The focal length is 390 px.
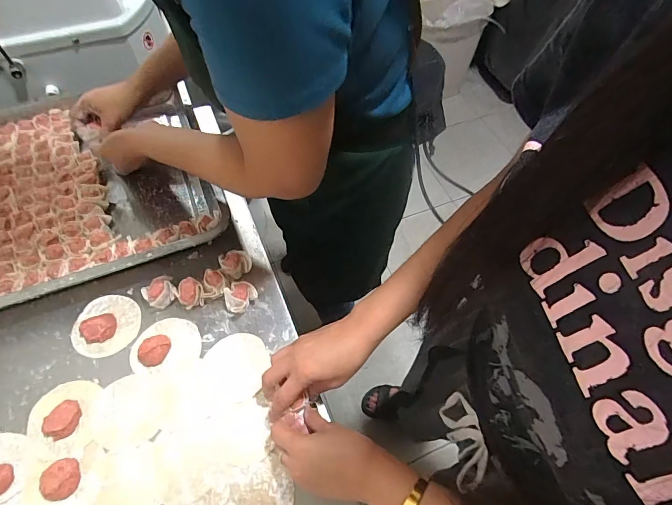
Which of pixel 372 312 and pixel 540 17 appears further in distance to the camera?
pixel 540 17

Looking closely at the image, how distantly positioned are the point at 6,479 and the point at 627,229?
1.924 feet

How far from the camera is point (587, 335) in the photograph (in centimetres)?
18.0

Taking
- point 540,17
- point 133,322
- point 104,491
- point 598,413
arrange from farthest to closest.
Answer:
point 540,17, point 133,322, point 104,491, point 598,413

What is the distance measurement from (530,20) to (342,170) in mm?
1359

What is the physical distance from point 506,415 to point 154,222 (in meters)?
0.539

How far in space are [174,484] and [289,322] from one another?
0.216 metres

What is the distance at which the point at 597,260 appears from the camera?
183 millimetres

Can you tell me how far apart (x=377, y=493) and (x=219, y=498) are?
180 millimetres

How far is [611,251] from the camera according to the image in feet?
0.587

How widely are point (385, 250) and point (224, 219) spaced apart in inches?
13.46

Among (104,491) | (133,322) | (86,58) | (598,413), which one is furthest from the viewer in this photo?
(86,58)

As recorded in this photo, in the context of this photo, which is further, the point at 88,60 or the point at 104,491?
the point at 88,60

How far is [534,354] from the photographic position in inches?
8.19

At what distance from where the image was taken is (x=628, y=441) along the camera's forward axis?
15.8 centimetres

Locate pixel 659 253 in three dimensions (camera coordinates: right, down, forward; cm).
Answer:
(13.4, 0.1, 16.1)

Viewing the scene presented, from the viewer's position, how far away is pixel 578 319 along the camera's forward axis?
18.6cm

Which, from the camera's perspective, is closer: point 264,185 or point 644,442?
point 644,442

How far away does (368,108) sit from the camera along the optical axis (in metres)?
0.445

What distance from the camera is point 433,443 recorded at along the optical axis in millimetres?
1120

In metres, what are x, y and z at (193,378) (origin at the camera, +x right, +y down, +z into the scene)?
(-0.174, 0.153, 0.473)

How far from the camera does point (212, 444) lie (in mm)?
436

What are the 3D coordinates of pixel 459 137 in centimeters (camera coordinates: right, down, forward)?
(59.4, -55.3, 187.0)
